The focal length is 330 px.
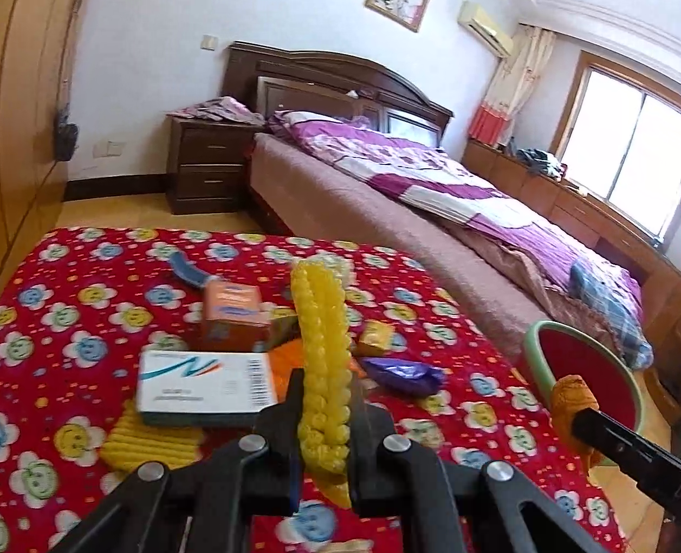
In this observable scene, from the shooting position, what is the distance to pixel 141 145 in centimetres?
155.7

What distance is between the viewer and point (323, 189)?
122.9 cm

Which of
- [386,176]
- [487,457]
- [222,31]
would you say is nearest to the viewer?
[487,457]

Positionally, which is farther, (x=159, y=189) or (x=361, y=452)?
(x=159, y=189)

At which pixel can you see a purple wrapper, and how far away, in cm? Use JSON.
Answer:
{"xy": [404, 375], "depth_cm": 27.0}

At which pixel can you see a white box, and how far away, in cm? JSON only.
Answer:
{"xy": [206, 386], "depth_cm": 19.1}

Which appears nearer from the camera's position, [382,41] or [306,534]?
[306,534]

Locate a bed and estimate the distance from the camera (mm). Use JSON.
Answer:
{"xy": [442, 196], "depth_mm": 1145}

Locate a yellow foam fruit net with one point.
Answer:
(323, 348)

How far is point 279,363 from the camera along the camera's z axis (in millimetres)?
240

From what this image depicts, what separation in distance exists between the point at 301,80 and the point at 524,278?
1804 millimetres

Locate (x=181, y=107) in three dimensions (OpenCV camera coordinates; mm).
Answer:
(-897, -987, 1580)

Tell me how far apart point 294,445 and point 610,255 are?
124.60 inches

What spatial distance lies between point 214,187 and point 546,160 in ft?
9.331

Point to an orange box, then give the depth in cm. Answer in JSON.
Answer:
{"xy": [231, 315], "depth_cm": 24.1}

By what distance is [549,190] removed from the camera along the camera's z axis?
260.2 cm

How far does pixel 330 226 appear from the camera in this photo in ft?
3.957

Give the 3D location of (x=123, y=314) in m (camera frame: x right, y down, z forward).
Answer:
(-0.198, 0.033, 0.258)

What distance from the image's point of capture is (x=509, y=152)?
9.888 feet

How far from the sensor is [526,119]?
2.911 m

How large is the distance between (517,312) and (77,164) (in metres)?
2.137

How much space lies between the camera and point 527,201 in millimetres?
2782
